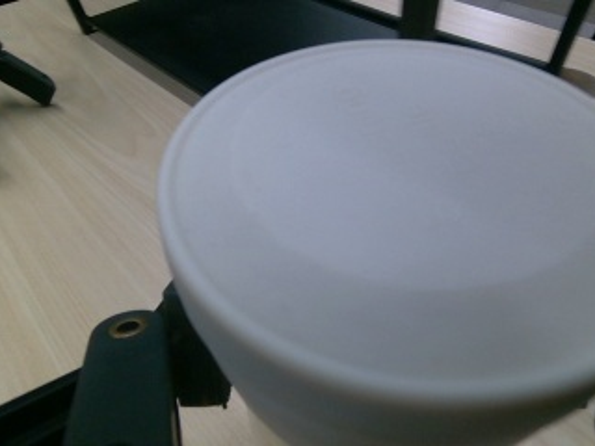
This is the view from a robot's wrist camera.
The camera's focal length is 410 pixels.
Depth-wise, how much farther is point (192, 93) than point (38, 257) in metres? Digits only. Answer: 0.122
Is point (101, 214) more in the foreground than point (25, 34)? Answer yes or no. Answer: Yes.
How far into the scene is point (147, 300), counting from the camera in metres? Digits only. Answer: 0.214
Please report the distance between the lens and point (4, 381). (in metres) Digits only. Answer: 0.192
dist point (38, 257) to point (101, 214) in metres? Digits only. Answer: 0.040
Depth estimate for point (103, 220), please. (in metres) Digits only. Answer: 0.255
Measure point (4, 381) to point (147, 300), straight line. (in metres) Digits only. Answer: 0.067
